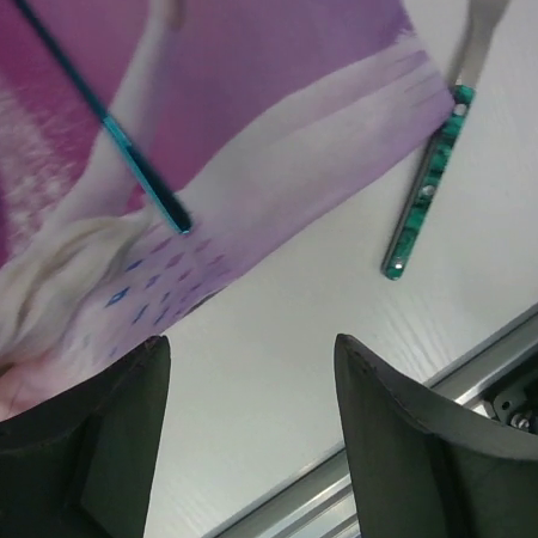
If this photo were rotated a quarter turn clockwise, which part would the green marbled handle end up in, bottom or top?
bottom
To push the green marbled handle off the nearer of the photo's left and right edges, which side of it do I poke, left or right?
left
